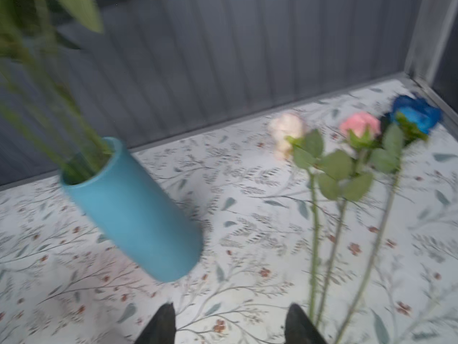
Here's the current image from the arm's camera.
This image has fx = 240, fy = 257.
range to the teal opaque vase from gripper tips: 19.9 centimetres
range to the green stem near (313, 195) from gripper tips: 33.1 centimetres
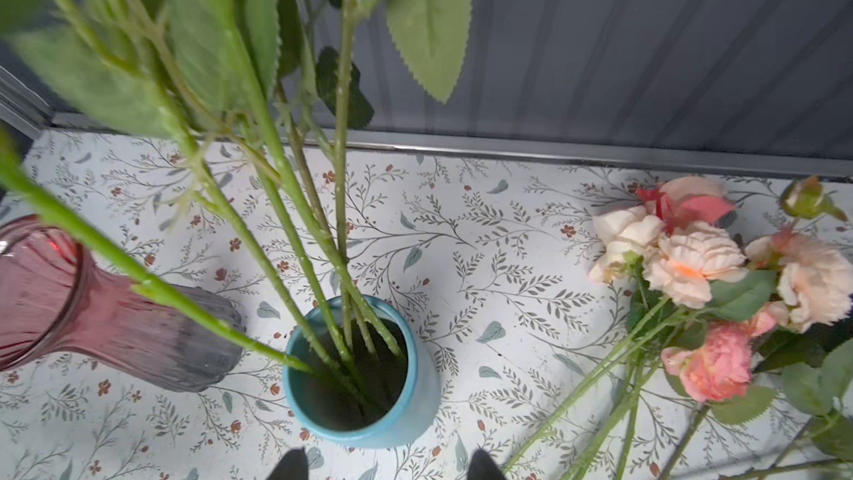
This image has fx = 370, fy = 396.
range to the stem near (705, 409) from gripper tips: 38.7 centimetres
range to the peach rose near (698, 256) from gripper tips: 33.5 centimetres
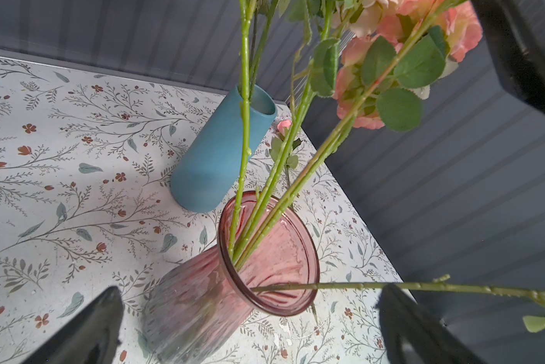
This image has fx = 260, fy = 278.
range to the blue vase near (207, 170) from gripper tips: 30.5 centimetres
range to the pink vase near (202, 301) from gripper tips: 17.6 centimetres
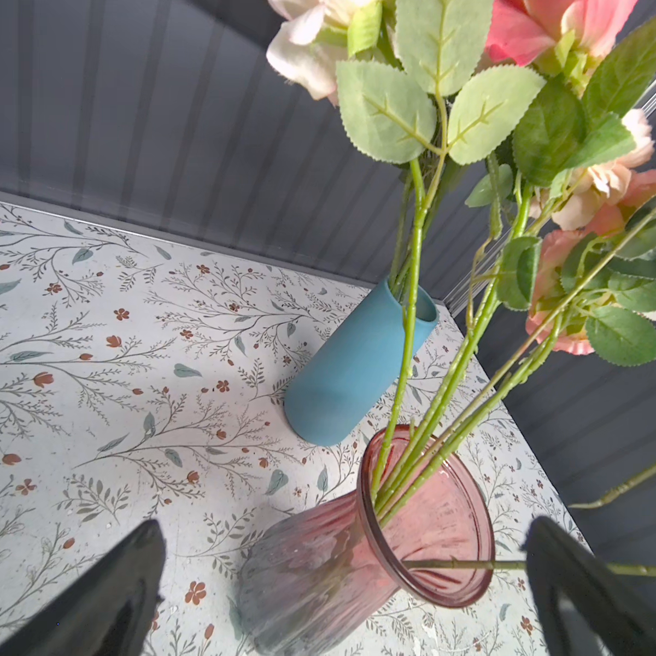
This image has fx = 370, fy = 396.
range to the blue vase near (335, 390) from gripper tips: 31.7 centimetres
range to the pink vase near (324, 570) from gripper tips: 19.2 centimetres
